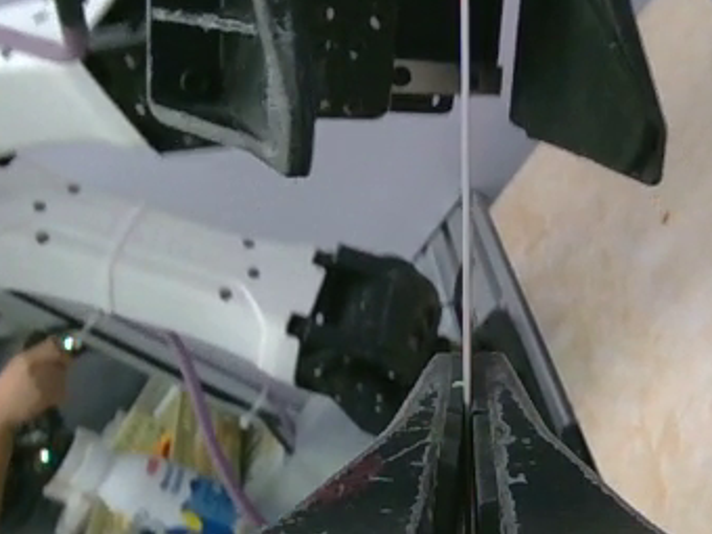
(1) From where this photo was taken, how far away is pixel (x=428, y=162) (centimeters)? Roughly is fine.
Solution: 83 cm.
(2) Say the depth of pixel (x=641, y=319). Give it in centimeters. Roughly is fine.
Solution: 50 cm.
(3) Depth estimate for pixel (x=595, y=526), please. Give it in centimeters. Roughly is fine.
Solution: 8 cm.
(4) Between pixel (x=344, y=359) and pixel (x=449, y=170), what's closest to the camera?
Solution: Pixel (x=344, y=359).
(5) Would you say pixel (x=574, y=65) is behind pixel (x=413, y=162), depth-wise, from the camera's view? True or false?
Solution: False.
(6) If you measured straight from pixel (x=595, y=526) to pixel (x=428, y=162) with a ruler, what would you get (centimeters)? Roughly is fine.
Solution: 76 cm.
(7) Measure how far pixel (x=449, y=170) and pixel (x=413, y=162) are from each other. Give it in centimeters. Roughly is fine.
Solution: 3 cm.
